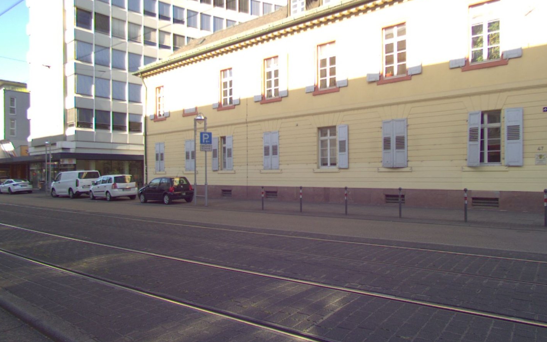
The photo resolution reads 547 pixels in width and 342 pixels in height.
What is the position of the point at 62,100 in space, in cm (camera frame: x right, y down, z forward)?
(-2102, -679, 3833)

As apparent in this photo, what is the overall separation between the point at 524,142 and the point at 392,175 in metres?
4.98

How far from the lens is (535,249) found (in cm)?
729

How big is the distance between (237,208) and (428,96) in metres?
9.45

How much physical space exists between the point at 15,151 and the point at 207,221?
49.5 meters

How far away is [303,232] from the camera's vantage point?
919cm

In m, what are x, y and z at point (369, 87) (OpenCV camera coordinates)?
(4.32, -3.66, 17.24)

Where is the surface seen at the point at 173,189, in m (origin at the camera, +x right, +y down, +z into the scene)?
(-5.30, 0.93, 20.40)

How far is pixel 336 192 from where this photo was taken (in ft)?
60.1

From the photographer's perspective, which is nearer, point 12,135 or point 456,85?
point 456,85

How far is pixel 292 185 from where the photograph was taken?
788 inches

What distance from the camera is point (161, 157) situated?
27.6 m

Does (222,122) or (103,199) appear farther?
(103,199)

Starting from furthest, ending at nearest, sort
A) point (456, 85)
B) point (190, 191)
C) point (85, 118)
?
1. point (85, 118)
2. point (190, 191)
3. point (456, 85)

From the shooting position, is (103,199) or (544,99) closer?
(544,99)

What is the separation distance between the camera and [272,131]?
68.5ft

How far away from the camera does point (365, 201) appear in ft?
57.0

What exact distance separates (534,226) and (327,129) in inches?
402

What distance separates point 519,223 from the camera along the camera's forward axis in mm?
11024

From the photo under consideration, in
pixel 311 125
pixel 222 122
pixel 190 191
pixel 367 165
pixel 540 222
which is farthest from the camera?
pixel 222 122

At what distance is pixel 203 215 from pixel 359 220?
6229 millimetres

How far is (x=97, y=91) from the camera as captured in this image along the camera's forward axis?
39086 millimetres

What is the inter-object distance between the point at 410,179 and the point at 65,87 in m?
35.7
